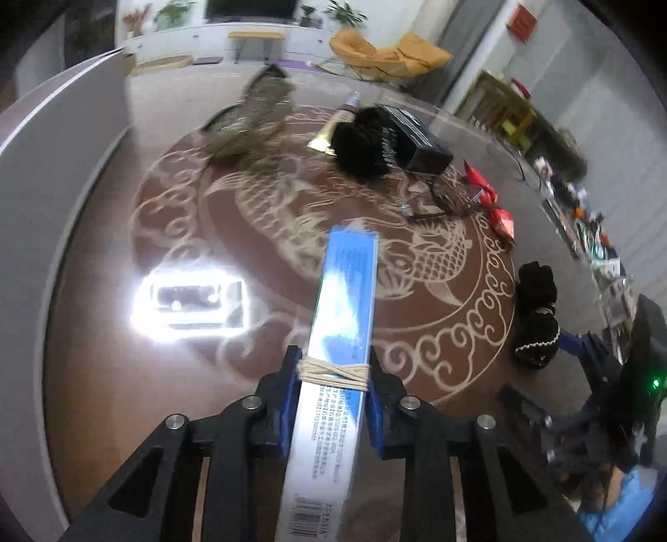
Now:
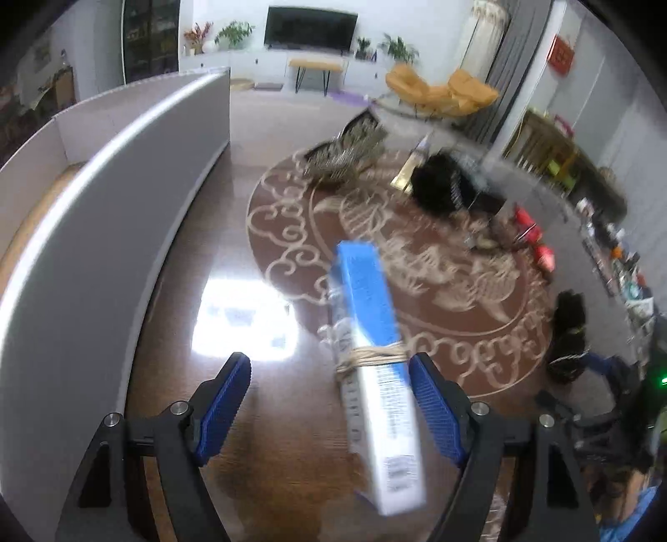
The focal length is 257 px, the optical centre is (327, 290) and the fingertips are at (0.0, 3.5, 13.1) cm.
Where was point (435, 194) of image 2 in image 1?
[361, 155]
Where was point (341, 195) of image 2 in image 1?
[242, 169]
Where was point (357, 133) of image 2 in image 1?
[259, 93]
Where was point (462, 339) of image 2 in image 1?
[399, 336]
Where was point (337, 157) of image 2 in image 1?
[234, 123]
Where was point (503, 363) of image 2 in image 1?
[454, 359]
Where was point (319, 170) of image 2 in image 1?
[215, 142]
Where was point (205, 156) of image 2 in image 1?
[99, 148]
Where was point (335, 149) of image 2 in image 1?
[234, 116]
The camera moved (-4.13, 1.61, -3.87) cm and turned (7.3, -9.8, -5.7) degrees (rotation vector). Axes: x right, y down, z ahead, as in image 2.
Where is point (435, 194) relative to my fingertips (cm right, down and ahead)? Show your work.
In image 1: (361, 155)
Lens distortion: too large to triangulate
Depth by eye ≈ 24.0 cm
Right of the camera ≈ 11.3 cm
Down from the camera ≈ -10.1 cm
Offset = (right, down, depth) − fingertips = (11.3, -10.1, 24.0) − (0.0, 3.5, 13.1) = (11.3, -13.6, 10.9) cm
Is that point where the fingertips would close? no
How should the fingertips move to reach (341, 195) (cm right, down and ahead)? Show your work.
In image 1: (242, 169)
Lens distortion: too large to triangulate
Depth by eye ≈ 24.5 cm
Right of the camera ≈ 1.3 cm
Down from the camera ≈ -9.5 cm
Offset = (right, down, depth) − fingertips = (1.3, -9.5, 24.5) − (0.0, 3.5, 13.1) = (1.3, -13.0, 11.4) cm
Is that point where the fingertips would close? no
